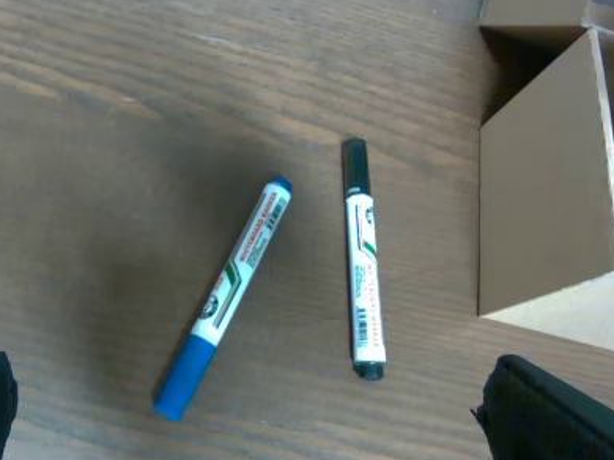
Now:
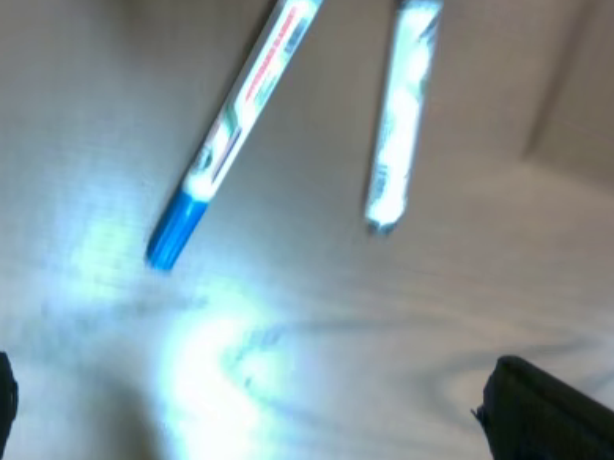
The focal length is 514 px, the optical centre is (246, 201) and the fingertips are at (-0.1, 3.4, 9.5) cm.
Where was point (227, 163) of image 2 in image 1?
[230, 310]
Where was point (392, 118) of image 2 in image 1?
[361, 270]
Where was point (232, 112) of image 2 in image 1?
[232, 265]
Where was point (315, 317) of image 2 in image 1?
out of view
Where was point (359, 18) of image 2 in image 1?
[319, 216]
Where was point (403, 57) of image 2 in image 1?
[358, 222]
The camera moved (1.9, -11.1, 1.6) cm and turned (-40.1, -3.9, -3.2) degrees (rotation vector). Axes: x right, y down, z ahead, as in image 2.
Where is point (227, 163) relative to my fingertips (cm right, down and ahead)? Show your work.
Same point in image 1: (230, 310)
Lens distortion: small
Corrected for the turn = (230, 310) rotated by (40.1, 3.9, 3.2) degrees = (271, -74)
Parallax in y = -74 − 163 = -237 px
Pixels from centre = -74 − 201 = -275 px
Depth = (focal length × move down − pixels from centre × move ahead) ÷ parallax = (514 × (-11.1) − (-275) × 1.6) ÷ (-237) = (-5705.4 − (-440)) ÷ (-237) = -5265.4 ÷ (-237) = 22.2 cm
Right of the camera = (x − centre x) × depth ÷ focal length = (227 − 246) × 22.2 ÷ 514 = -0.8 cm
Down from the camera = (y − centre y) × depth ÷ focal length = (163 − 201) × 22.2 ÷ 514 = -1.6 cm
From the fingertips = (right, down, depth) − fingertips = (-0.8, -1.6, 22.2) − (-0.1, 3.4, 9.5) = (-0.7, -5.0, 12.7) cm
Between the fingers? no
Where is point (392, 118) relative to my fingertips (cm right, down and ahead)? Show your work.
Same point in image 1: (361, 270)
Lens distortion: small
Corrected for the turn = (361, 270) rotated by (40.1, 3.9, 3.2) degrees = (430, -119)
Parallax in y = -119 − 118 = -237 px
Pixels from centre = -119 − 201 = -320 px
Depth = (focal length × move down − pixels from centre × move ahead) ÷ parallax = (514 × (-11.1) − (-320) × 1.6) ÷ (-237) = (-5705.4 − (-512)) ÷ (-237) = -5193.4 ÷ (-237) = 21.9 cm
Right of the camera = (x − centre x) × depth ÷ focal length = (392 − 246) × 21.9 ÷ 514 = 6.2 cm
Down from the camera = (y − centre y) × depth ÷ focal length = (118 − 201) × 21.9 ÷ 514 = -3.5 cm
From the fingertips = (right, down, depth) − fingertips = (6.2, -3.5, 21.9) − (-0.1, 3.4, 9.5) = (6.3, -6.9, 12.4) cm
Between the fingers? no
